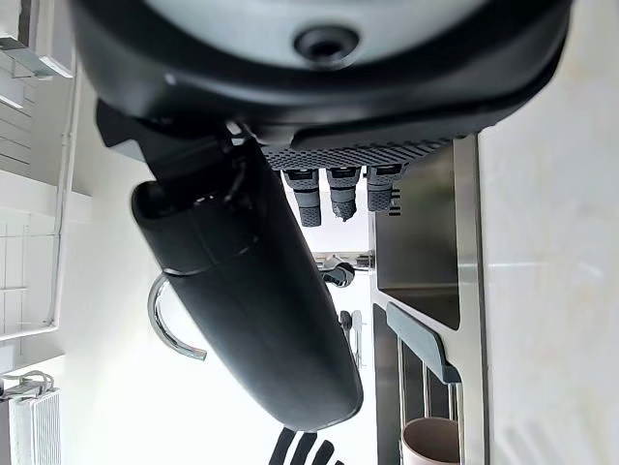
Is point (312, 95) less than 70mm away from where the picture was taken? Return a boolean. True
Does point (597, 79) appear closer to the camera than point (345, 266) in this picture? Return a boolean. True
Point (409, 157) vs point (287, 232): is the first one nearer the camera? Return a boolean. False
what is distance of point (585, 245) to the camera 103mm
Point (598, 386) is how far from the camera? 98mm
